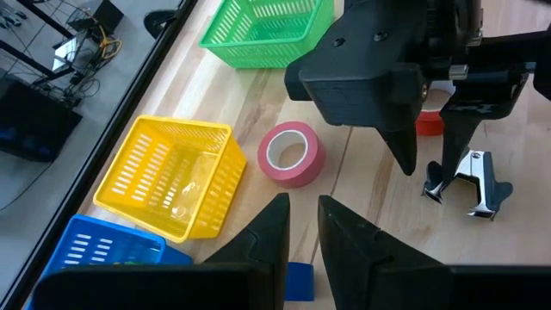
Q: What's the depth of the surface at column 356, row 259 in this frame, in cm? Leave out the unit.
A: 6.5
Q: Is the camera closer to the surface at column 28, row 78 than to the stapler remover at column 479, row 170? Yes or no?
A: no
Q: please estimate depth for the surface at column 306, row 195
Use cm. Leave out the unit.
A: 26.3
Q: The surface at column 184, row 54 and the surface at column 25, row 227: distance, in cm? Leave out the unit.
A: 245.3
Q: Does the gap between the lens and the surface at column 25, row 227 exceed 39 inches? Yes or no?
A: yes
